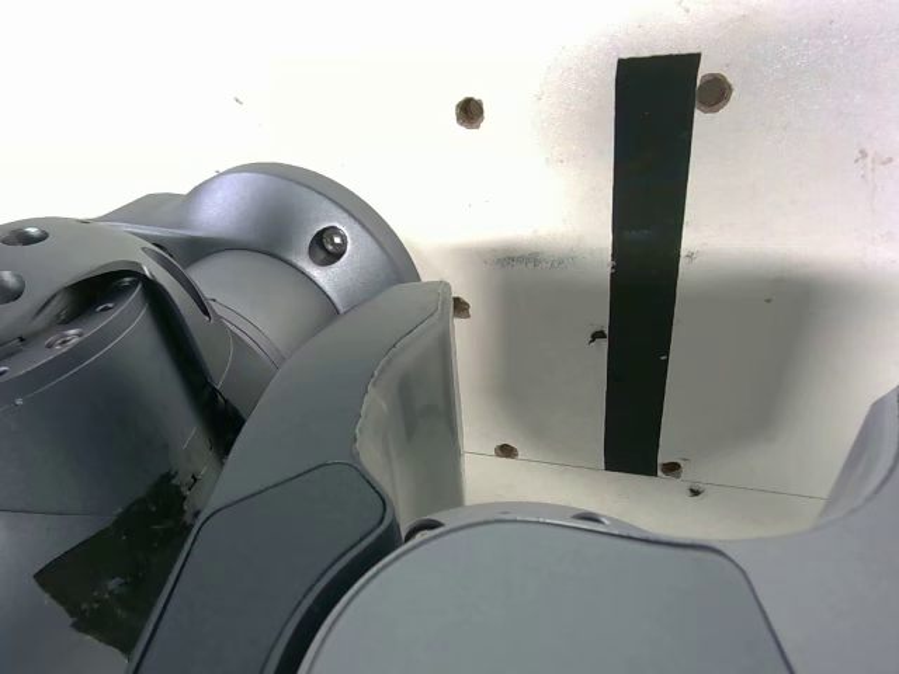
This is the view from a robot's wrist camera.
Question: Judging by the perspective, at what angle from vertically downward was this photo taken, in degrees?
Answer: approx. 38 deg

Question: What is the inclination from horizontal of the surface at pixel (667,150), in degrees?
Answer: approx. 0 deg

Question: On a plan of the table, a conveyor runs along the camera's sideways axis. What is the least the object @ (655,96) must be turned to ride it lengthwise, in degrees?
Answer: approx. 83 deg

